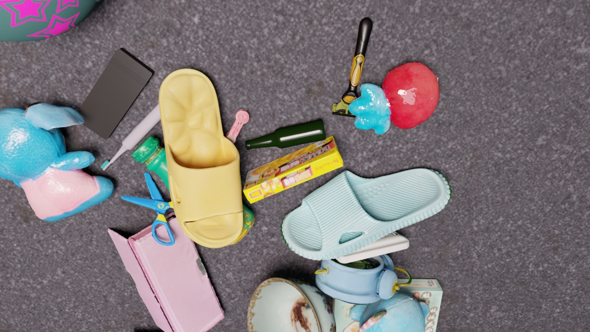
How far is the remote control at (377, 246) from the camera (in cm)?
69.9
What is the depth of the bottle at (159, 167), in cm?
66.3
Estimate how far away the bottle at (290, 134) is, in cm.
64.8
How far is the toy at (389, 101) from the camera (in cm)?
61.4
